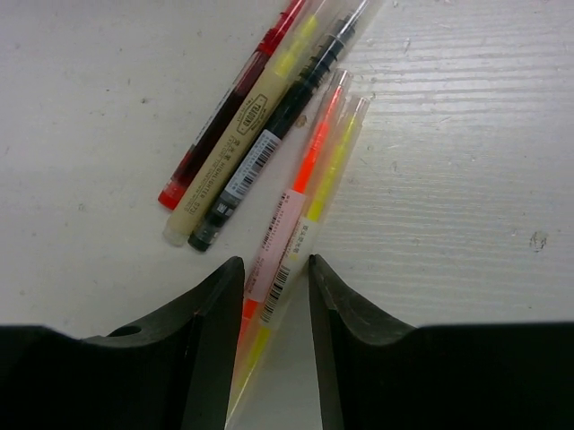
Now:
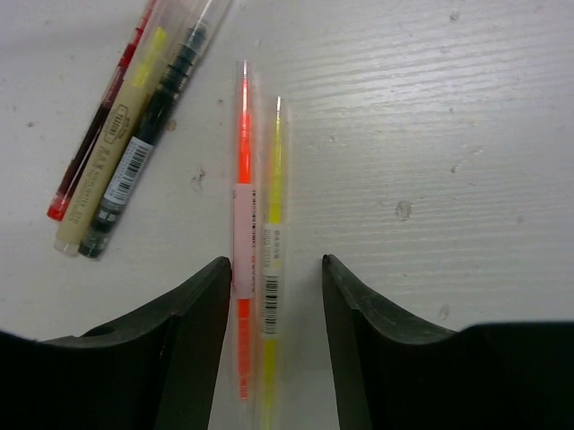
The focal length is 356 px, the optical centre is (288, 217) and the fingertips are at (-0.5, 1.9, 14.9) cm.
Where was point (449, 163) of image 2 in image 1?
out of view
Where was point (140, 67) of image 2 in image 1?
[285, 56]
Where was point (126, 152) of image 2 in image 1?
[255, 145]
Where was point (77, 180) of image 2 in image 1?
[198, 168]
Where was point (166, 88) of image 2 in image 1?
[306, 81]
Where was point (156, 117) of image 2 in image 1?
[292, 111]
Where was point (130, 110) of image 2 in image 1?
[268, 101]
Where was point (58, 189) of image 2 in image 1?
[173, 174]
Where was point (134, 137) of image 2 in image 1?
[267, 130]
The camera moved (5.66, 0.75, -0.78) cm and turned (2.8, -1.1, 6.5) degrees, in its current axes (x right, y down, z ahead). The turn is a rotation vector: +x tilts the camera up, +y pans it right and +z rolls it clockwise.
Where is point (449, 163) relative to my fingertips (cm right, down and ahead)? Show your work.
Match in image 1: out of view, so can't triangulate
Depth by eye ≈ 14.5 cm
Right of the camera = (x − centre x) × depth ÷ focal length = (449 − 288) × 14.5 ÷ 356 = 6.6 cm
Down from the camera = (y − centre y) × depth ÷ focal length = (163 − 217) × 14.5 ÷ 356 = -2.2 cm
Offset = (right, down, depth) − fingertips = (6.6, -2.2, 14.5) − (-0.5, 1.9, 14.9) = (7.1, -4.1, -0.4) cm
Is that point where the fingertips would close? no
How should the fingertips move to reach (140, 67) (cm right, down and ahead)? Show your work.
Match in image 1: (285, 56)
Lens distortion: small
Without the rotation = (285, 56) rotated by (-2.8, 1.1, -6.5) degrees = (275, 78)
Shift in x = 275 − 140 = 135 px
Pixels from centre = 275 − 288 = -13 px
Depth = (focal length × move right − pixels from centre × move ahead) ÷ shift = (356 × 5.66 − (-13) × (-0.78)) ÷ 135 = (2014.96 − 10.14) ÷ 135 = 2004.82 ÷ 135 = 14.9 cm
Right of the camera = (x − centre x) × depth ÷ focal length = (140 − 288) × 14.9 ÷ 356 = -6.2 cm
Down from the camera = (y − centre y) × depth ÷ focal length = (67 − 217) × 14.9 ÷ 356 = -6.3 cm
Offset = (right, down, depth) − fingertips = (-6.2, -6.3, 14.9) − (-0.5, 1.9, 14.9) = (-5.7, -8.2, 0.0) cm
Is that point where the fingertips would close? no
